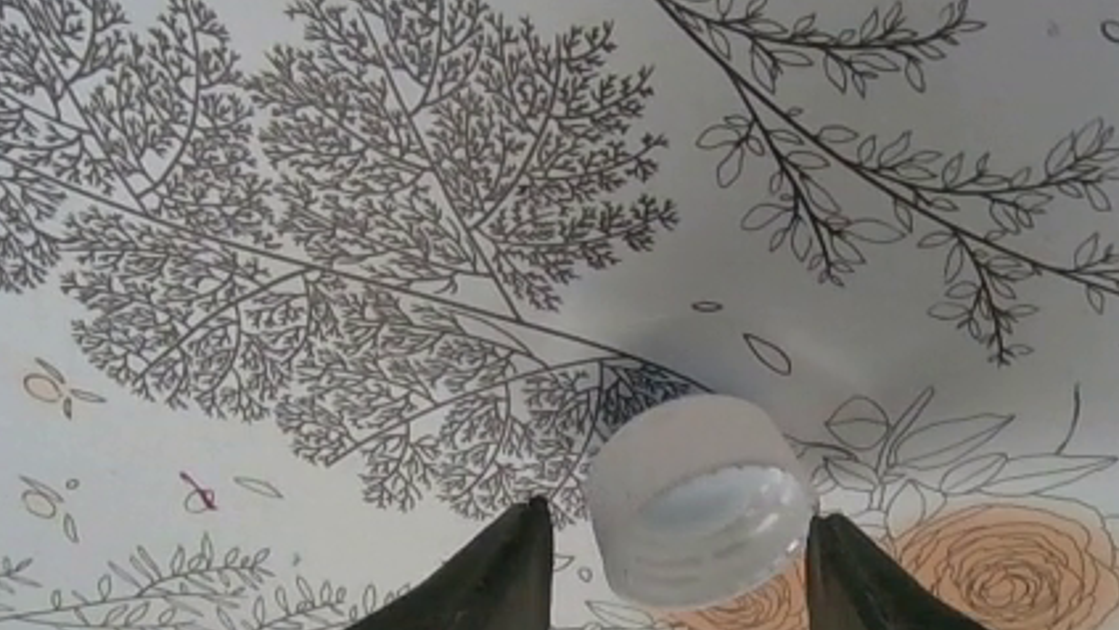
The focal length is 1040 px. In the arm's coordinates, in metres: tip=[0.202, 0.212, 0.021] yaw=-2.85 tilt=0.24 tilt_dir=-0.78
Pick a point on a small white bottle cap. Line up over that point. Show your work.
Small white bottle cap: at (691, 498)
Where the gripper would land: (678, 529)
Gap right in the picture ≈ 0.002 m
Gap up in the picture ≈ 0.011 m
Picture right, in the arm's axes = (cos(yaw), sin(yaw)) = (cos(-2.85), sin(-2.85)) = (-0.958, -0.287)
Picture up, in the arm's axes = (-sin(yaw), cos(yaw)) = (0.287, -0.958)
Move = gap right × picture right + gap up × picture up = 0.002 × (-0.958, -0.287) + 0.011 × (0.287, -0.958) = (0.001, -0.011) m
Target = tip + move = (0.202, 0.212) + (0.001, -0.011) = (0.203, 0.201) m
Length of the move = √(0.001² + (-0.011)²) = 0.011 m
Lined up already (within 0.02 m)? 0.011 < 0.02, so yes
